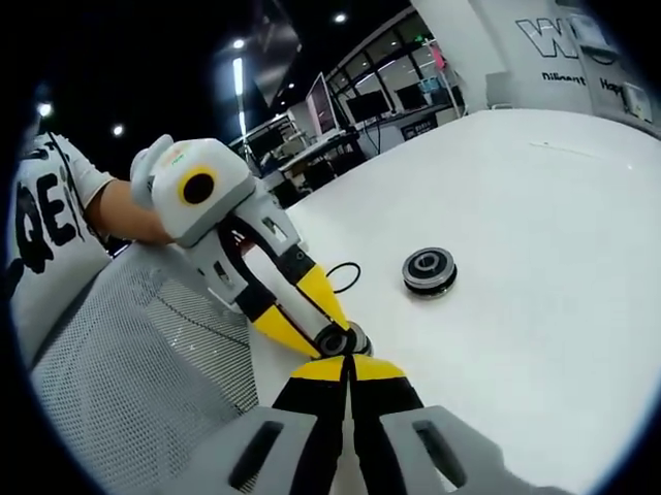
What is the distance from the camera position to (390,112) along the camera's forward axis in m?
2.395

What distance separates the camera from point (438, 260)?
150 millimetres

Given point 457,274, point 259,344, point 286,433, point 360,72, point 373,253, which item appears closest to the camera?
point 286,433

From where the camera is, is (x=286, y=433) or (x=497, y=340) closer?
(x=286, y=433)

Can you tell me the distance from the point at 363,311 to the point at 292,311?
0.081 metres

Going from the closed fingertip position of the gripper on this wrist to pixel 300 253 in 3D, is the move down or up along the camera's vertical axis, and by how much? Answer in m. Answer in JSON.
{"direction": "up", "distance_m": 0.062}

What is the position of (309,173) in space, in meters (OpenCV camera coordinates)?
(-0.536, -1.357, 3.538)

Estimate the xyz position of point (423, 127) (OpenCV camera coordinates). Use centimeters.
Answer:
(83.9, -127.3, 183.3)

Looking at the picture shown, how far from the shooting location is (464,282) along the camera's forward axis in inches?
5.73

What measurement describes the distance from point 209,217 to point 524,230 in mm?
250

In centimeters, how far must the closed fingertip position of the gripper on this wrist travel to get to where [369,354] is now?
1.6

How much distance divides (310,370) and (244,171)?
119 mm

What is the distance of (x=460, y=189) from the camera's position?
25.5 centimetres

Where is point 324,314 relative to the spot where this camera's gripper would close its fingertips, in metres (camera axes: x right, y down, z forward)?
(-0.015, -0.021, 0.017)

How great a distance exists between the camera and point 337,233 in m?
0.314

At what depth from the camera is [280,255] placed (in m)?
0.147

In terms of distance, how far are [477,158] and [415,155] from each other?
185 mm

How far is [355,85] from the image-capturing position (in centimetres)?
365.5

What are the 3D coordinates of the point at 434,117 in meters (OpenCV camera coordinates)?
(0.970, -1.417, 1.803)

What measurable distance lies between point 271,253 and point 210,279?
48 millimetres

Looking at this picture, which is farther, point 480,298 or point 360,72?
point 360,72

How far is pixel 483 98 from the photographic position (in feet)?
4.817

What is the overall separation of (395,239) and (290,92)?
213.62 inches

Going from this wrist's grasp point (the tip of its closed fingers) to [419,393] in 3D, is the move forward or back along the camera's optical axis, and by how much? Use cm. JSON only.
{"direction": "back", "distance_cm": 2.6}

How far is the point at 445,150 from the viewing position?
0.415 metres

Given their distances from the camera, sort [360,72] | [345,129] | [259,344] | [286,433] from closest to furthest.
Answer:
1. [286,433]
2. [259,344]
3. [345,129]
4. [360,72]

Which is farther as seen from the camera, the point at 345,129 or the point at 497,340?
the point at 345,129
